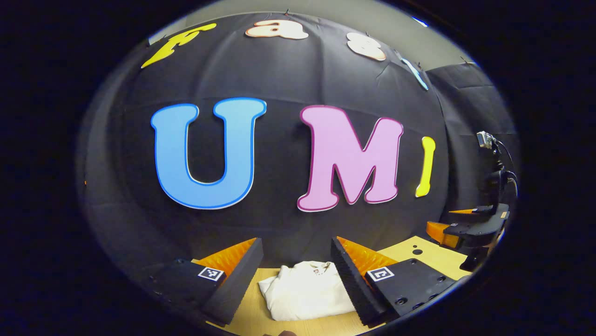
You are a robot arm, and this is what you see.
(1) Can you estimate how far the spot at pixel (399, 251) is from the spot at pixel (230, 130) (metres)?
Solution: About 0.840m.
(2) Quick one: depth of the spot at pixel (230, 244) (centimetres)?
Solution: About 37.5cm.
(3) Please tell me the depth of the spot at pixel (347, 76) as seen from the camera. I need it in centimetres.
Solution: About 34.3cm.
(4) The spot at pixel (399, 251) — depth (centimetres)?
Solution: About 46.9cm.
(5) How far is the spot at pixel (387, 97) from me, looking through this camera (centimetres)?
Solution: About 37.8cm.
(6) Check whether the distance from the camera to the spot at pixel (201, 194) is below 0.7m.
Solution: Yes.
